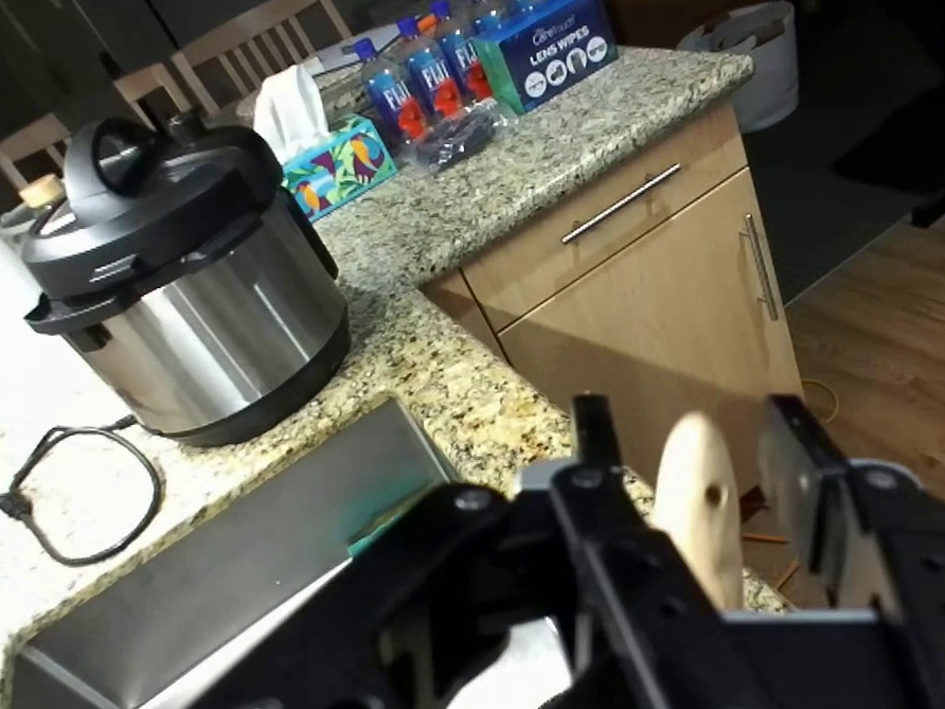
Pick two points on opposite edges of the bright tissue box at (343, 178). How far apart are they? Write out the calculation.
True size ~ 8.9 cm
Edges: (322, 144), (355, 197)
Apparent size = sqrt((355 - 322)**2 + (197 - 144)**2) = 62 px
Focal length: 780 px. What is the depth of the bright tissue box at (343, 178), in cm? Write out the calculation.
Distance = focal length * true size / apparent size = 780 * 8.9 / 62 = 112.0 cm
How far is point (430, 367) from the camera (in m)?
0.741
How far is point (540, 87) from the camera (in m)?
1.188
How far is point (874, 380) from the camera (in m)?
1.648
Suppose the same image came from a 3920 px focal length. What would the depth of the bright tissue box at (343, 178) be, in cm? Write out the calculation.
Distance = focal length * true size / apparent size = 3920 * 8.9 / 62 = 562.7 cm
